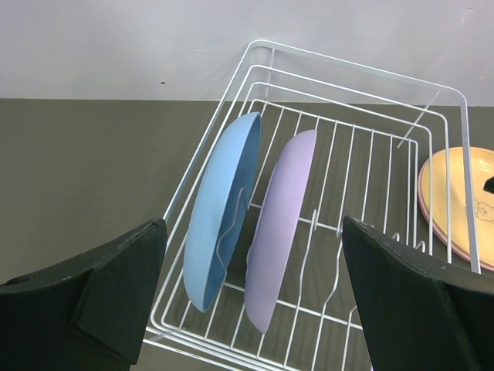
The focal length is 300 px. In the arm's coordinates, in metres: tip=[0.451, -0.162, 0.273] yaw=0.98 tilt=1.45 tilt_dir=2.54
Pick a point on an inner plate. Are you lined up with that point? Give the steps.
Inner plate: at (282, 225)
Where the gripper would land if it went straight down: (235, 314)
Offset right in the image ~ 0.026 m
Offset up in the image ~ 0.029 m
Image right, in the arm's axes = (cos(yaw), sin(yaw)) = (cos(0.98), sin(0.98)) = (0.557, 0.830)
Image up, in the arm's axes = (-sin(yaw), cos(yaw)) = (-0.830, 0.557)
Move = offset right * image right + offset up * image up = 0.026 * (0.557, 0.830) + 0.029 * (-0.830, 0.557) = (-0.010, 0.038) m
New position = tip + move = (0.451, -0.162) + (-0.010, 0.038) = (0.441, -0.124) m
Distance to move = sqrt((-0.010)**2 + 0.038**2) = 0.039 m
Lined up (within 0.02 m)? 0.039 >= 0.02, so no
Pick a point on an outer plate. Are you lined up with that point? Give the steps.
Outer plate: at (219, 208)
Where the gripper would land if it went straight down: (235, 314)
Offset right in the image ~ -0.019 m
Offset up in the image ~ 0.038 m
Image right, in the arm's axes = (cos(yaw), sin(yaw)) = (cos(0.98), sin(0.98)) = (0.557, 0.830)
Image up, in the arm's axes = (-sin(yaw), cos(yaw)) = (-0.830, 0.557)
Move = offset right * image right + offset up * image up = -0.019 * (0.557, 0.830) + 0.038 * (-0.830, 0.557) = (-0.042, 0.005) m
New position = tip + move = (0.451, -0.162) + (-0.042, 0.005) = (0.409, -0.157) m
Distance to move = sqrt((-0.042)**2 + 0.005**2) = 0.042 m
Lined up (within 0.02 m)? 0.042 >= 0.02, so no
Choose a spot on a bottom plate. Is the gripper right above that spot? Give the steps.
Bottom plate: at (456, 205)
Where the gripper would land if it went straight down: (235, 314)
Offset right in the image ~ 0.319 m
Offset up in the image ~ 0.153 m
Image right, in the arm's axes = (cos(yaw), sin(yaw)) = (cos(0.98), sin(0.98)) = (0.557, 0.830)
Image up, in the arm's axes = (-sin(yaw), cos(yaw)) = (-0.830, 0.557)
Move = offset right * image right + offset up * image up = 0.319 * (0.557, 0.830) + 0.153 * (-0.830, 0.557) = (0.051, 0.350) m
New position = tip + move = (0.451, -0.162) + (0.051, 0.350) = (0.502, 0.188) m
Distance to move = sqrt(0.051**2 + 0.350**2) = 0.354 m
Lined up (within 0.02 m)? 0.354 >= 0.02, so no
